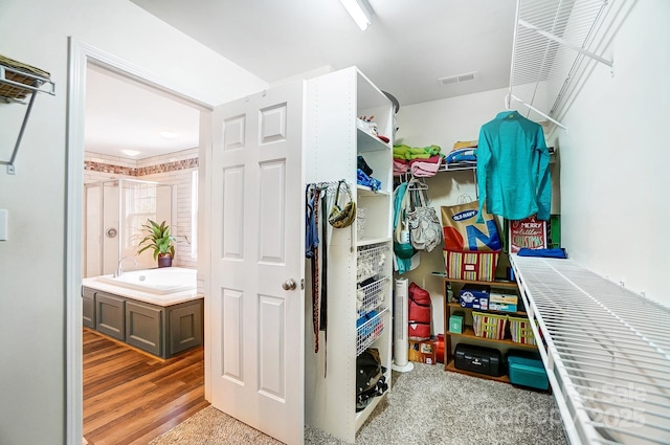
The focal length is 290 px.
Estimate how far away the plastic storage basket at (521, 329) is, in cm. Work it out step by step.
Edges: (521, 317), (521, 344)
True size ~ 20.8 cm
Size in the image = 344 - 317 = 27 px
Depth = focal length * true size / size in the image = 290 * 20.8 / 27 = 223.4 cm
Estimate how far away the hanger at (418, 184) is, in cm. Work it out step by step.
Edges: (408, 183), (427, 185)
True size ~ 18.7 cm
Size in the image = sqrt((427 - 408)**2 + (185 - 183)**2) = 19 px
Depth = focal length * true size / size in the image = 290 * 18.7 / 19 = 285.4 cm
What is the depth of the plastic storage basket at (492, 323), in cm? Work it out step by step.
Edges: (472, 325), (506, 325)
True size ~ 27.5 cm
Size in the image = 506 - 472 = 34 px
Depth = focal length * true size / size in the image = 290 * 27.5 / 34 = 234.6 cm
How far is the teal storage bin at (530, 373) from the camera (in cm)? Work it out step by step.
Edges: (507, 370), (546, 370)
True size ~ 29.2 cm
Size in the image = 546 - 507 = 39 px
Depth = focal length * true size / size in the image = 290 * 29.2 / 39 = 217.1 cm
